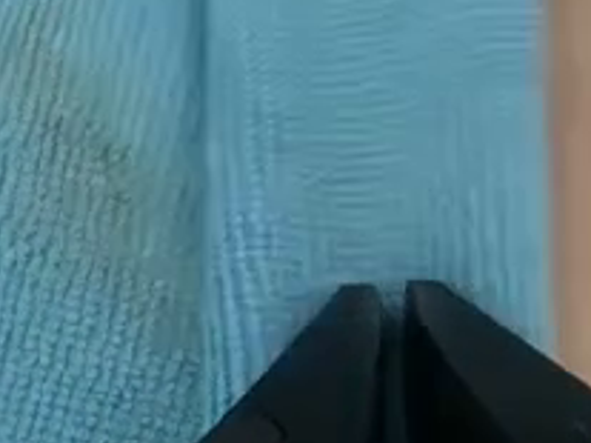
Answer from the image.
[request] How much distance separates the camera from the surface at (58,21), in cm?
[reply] ~12.3 centimeters
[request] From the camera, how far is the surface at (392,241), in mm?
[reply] ~111 millimeters
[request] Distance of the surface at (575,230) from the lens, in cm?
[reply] ~12.5 centimeters
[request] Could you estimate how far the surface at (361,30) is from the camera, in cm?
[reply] ~11.6 centimeters
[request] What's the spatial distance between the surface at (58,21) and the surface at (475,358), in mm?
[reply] ~73 millimeters
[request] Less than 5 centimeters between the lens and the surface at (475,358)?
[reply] no
